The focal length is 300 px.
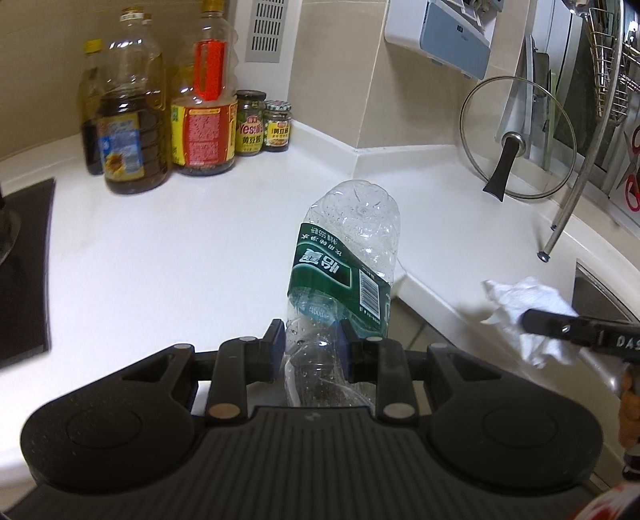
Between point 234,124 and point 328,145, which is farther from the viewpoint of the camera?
point 328,145

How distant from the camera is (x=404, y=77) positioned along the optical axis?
0.464 meters

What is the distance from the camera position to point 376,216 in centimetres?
21.3

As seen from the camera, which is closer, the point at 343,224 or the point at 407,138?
the point at 343,224

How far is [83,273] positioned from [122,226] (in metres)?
0.093

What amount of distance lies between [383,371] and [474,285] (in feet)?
1.091

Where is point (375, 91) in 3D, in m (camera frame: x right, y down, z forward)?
(0.108, -0.273, 0.446)

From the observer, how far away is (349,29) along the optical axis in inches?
16.33

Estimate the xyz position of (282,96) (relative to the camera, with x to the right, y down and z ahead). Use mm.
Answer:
(-66, -342, 594)

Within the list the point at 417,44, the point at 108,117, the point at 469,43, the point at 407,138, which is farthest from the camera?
the point at 407,138

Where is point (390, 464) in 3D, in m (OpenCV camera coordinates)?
(0.014, 0.039, 0.043)

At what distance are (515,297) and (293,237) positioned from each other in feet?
0.850

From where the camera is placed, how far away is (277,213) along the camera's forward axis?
408 millimetres

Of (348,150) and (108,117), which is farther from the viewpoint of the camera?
(348,150)

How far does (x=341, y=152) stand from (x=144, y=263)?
381 mm

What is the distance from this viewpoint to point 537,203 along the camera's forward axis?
63.4 cm

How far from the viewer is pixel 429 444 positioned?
0.048 metres

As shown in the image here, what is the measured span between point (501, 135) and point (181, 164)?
2.622 ft

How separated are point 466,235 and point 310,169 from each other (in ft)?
0.994

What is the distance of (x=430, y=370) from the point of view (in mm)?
85

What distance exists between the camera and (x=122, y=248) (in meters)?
0.303

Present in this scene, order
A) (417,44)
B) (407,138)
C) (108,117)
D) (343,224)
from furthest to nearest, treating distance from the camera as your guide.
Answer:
(407,138) > (417,44) > (108,117) > (343,224)

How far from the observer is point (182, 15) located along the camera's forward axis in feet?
1.237
